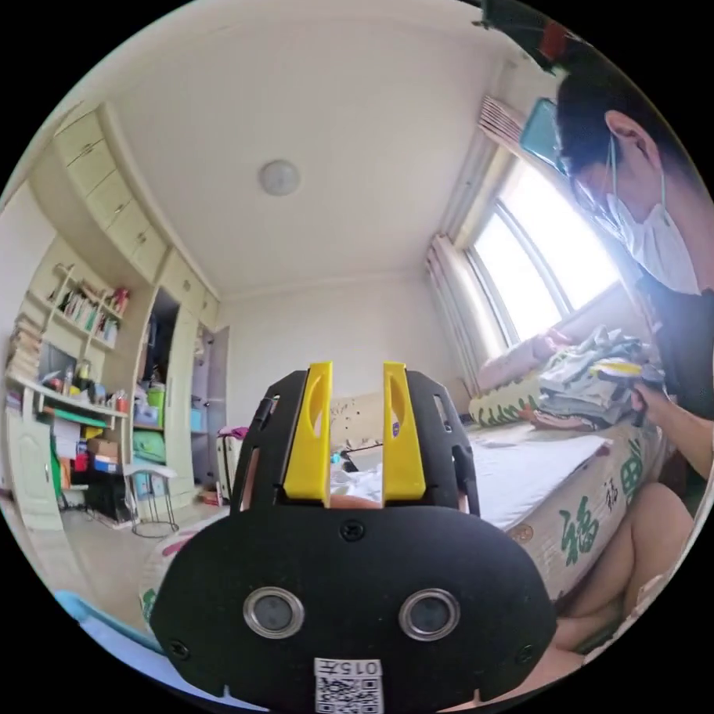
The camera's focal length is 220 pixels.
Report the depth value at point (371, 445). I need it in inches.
About 122.6in.

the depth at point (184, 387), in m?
Maybe 3.131m.

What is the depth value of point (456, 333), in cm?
401.7cm or so.

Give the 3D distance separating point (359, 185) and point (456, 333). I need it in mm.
Around 3182mm.

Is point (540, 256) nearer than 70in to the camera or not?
no

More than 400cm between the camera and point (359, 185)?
no

